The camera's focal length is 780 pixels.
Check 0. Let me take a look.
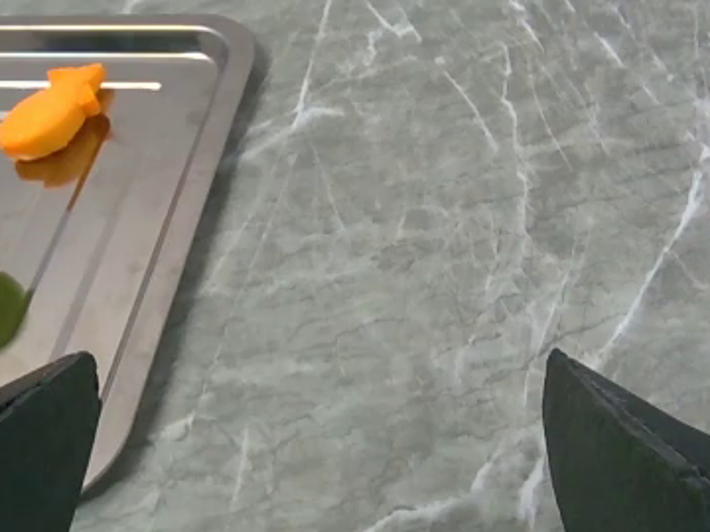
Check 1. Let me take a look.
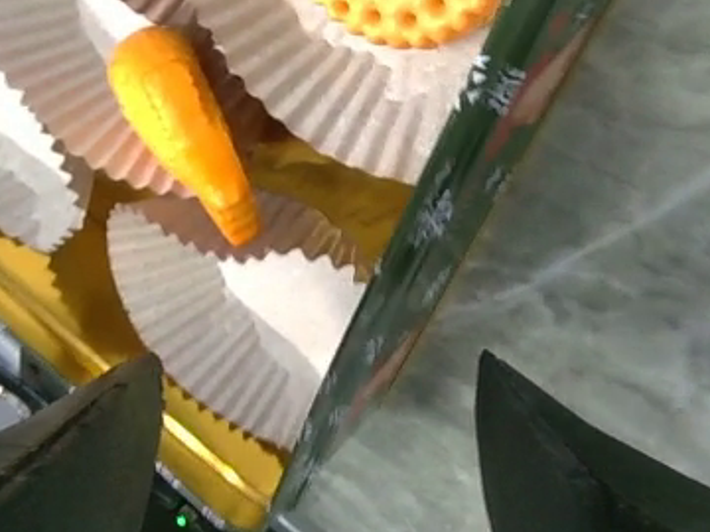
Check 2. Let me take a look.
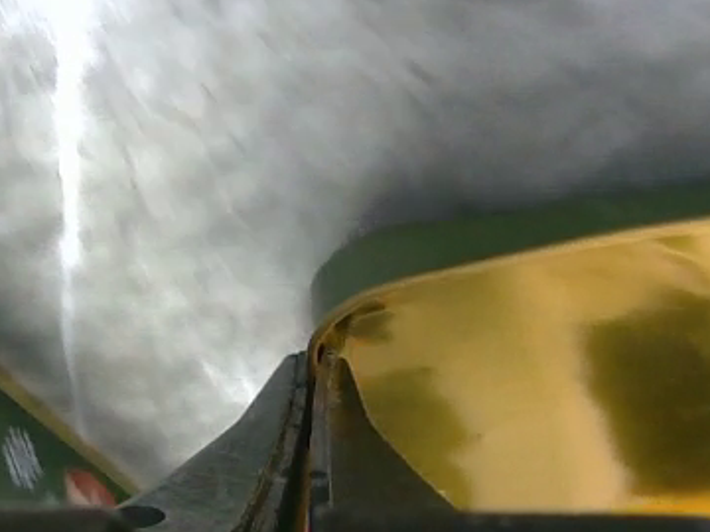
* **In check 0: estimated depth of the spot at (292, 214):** 32.4 cm
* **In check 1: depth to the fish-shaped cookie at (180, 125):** 15.3 cm
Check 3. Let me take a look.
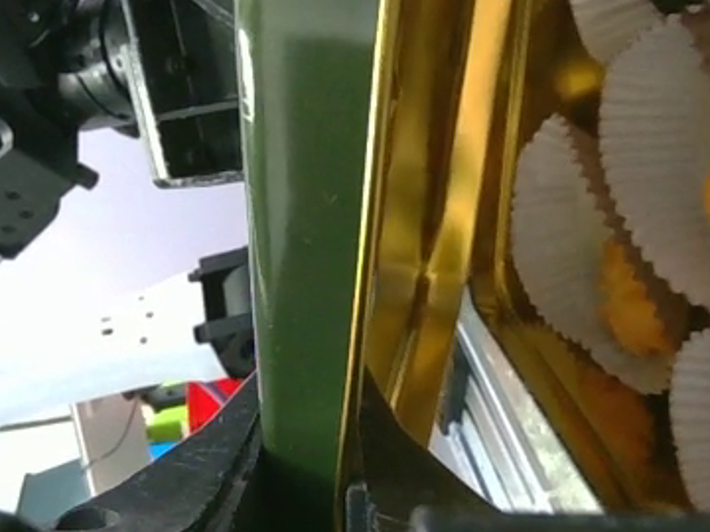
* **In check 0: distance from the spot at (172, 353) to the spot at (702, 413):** 18.7 cm
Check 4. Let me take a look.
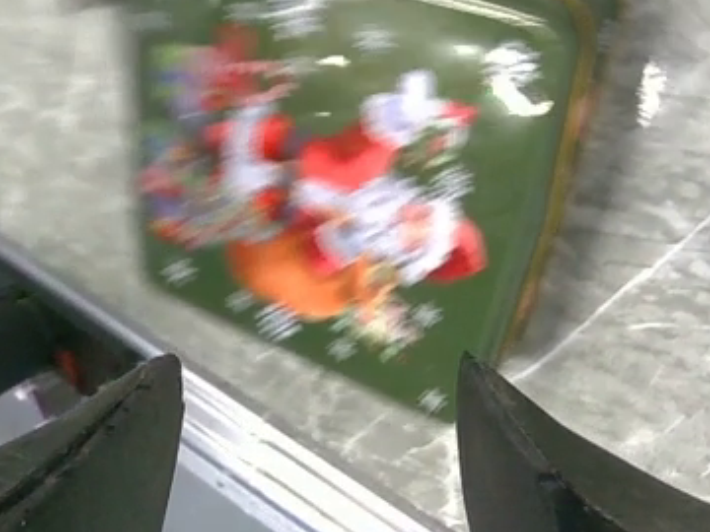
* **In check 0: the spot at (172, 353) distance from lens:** 29.0 cm
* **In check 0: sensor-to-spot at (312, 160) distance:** 34.0 cm
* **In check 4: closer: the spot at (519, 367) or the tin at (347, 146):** the tin at (347, 146)
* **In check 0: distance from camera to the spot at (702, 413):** 25.4 cm
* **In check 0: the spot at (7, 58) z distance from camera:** 40.9 cm
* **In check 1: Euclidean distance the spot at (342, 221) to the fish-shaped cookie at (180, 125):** 4.5 cm
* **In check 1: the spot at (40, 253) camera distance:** 23.1 cm
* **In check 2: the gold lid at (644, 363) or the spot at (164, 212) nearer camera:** the spot at (164, 212)
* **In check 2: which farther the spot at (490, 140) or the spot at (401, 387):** the spot at (401, 387)
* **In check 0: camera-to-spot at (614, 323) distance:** 27.7 cm
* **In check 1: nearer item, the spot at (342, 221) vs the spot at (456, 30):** the spot at (456, 30)
